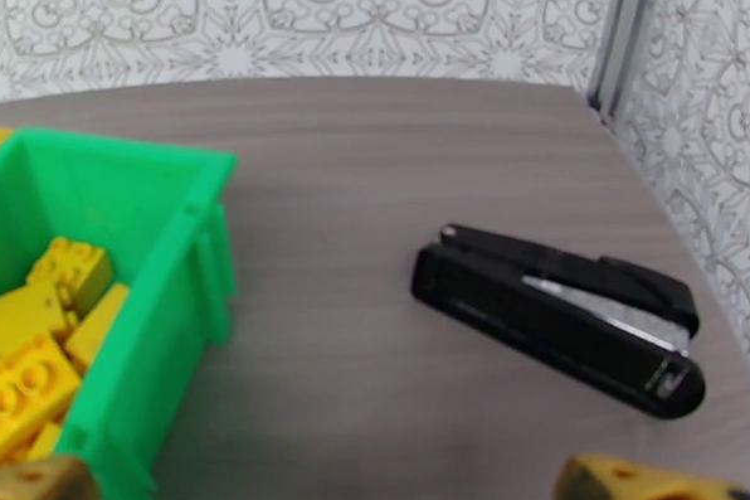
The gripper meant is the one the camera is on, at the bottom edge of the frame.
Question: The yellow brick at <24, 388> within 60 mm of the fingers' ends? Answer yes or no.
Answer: No

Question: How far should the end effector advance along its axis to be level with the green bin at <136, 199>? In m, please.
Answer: 0.140 m

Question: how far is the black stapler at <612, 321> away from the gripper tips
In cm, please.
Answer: 16.3 cm

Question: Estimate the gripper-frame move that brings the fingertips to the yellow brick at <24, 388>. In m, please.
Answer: 0.116 m to the left, then 0.040 m down, then 0.061 m forward

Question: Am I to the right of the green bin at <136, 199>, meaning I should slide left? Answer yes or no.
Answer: Yes

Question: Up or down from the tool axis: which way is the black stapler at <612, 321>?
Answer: Down

